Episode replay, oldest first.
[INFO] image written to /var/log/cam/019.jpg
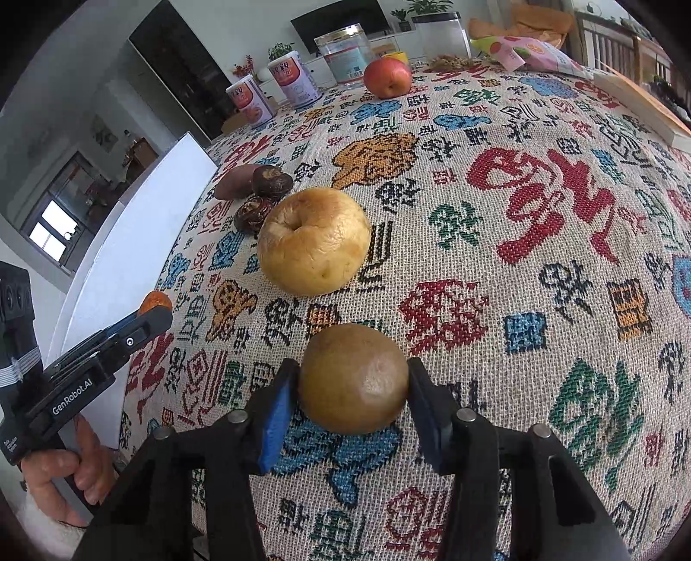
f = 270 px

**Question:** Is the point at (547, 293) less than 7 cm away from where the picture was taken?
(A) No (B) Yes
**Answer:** (A) No

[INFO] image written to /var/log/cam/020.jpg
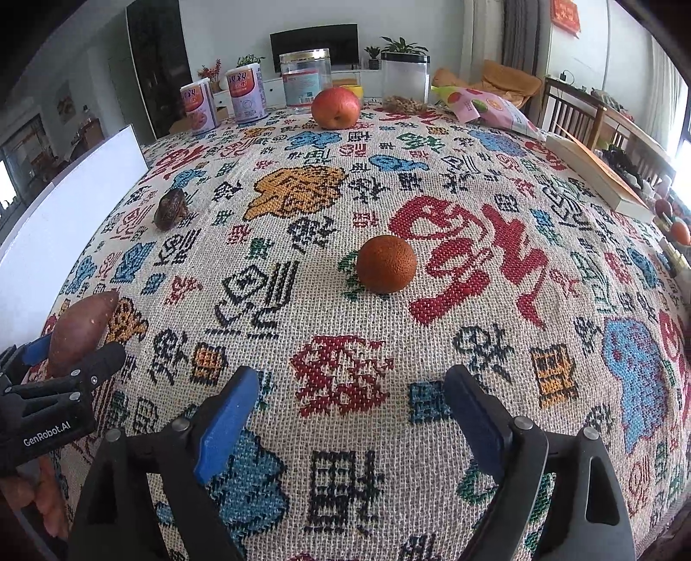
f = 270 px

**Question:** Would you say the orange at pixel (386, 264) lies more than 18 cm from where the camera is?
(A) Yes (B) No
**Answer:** (B) No

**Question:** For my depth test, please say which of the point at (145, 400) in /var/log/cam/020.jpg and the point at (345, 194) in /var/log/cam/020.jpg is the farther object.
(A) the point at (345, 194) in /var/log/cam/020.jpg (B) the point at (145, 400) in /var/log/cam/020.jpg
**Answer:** (A) the point at (345, 194) in /var/log/cam/020.jpg

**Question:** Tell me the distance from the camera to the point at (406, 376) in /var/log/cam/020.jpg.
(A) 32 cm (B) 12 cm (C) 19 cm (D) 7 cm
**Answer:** (B) 12 cm

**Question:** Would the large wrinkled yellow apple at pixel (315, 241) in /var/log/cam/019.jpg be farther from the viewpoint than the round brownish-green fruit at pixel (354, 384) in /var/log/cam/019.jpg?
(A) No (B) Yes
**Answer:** (B) Yes

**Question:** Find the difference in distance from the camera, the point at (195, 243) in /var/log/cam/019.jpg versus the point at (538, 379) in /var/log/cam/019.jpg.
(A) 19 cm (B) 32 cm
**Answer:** (A) 19 cm

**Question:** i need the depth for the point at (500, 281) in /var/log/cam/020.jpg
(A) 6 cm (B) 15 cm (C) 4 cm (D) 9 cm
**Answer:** (B) 15 cm

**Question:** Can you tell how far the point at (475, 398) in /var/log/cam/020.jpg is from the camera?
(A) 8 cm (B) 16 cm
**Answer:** (A) 8 cm

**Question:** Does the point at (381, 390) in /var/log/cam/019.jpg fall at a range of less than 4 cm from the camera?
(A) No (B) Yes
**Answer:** (A) No

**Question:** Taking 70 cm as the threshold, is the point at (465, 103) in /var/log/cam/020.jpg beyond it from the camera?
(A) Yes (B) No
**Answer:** (B) No

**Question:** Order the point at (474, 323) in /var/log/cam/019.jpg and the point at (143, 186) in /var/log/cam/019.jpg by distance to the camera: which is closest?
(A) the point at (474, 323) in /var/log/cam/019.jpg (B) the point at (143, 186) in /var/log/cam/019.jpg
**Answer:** (A) the point at (474, 323) in /var/log/cam/019.jpg

